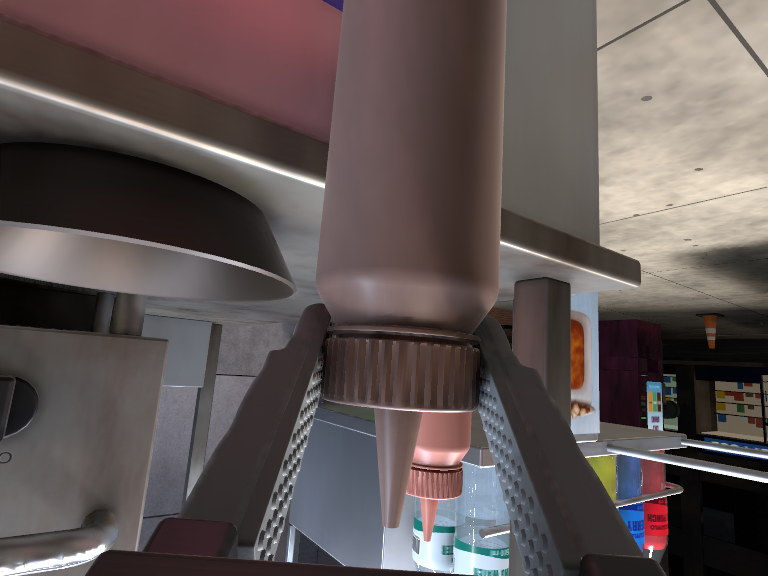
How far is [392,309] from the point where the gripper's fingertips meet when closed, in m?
0.048

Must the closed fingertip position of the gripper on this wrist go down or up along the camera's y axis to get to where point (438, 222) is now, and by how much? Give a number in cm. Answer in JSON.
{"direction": "up", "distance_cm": 3.3}

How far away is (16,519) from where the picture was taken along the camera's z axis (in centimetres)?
30.7

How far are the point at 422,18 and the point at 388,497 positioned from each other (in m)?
0.139

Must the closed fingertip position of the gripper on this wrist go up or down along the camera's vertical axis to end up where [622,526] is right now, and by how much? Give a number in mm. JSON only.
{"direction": "down", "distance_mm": 26}

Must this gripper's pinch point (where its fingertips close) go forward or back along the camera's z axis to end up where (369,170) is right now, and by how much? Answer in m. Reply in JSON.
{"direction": "back", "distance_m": 0.043}

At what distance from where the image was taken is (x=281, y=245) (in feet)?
1.059

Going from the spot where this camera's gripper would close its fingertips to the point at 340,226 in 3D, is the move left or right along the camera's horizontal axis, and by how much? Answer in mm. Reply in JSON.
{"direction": "left", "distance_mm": 18}

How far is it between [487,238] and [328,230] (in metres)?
0.046

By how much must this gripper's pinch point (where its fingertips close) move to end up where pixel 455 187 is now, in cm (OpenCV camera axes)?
(1.4, -4.3, -4.5)

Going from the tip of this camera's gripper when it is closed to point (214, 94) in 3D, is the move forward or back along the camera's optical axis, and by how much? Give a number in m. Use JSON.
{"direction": "forward", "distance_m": 0.045}

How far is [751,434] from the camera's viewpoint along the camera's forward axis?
1906.1cm

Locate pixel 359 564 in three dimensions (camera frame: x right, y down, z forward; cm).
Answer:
(-3.4, 38.3, 62.2)

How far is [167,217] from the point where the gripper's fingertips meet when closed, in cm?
10.4

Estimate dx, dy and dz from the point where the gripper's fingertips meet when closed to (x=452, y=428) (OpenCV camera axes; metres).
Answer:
(0.043, 0.085, 0.154)

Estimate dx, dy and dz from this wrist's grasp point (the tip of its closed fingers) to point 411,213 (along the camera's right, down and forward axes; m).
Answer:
(0.001, -0.035, -0.049)

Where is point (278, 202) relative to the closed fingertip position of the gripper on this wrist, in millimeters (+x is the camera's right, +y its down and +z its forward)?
(-61, -60, 67)

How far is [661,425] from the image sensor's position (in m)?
7.138

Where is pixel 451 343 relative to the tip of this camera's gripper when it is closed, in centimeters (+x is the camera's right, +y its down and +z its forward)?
(1.3, 0.0, -4.2)
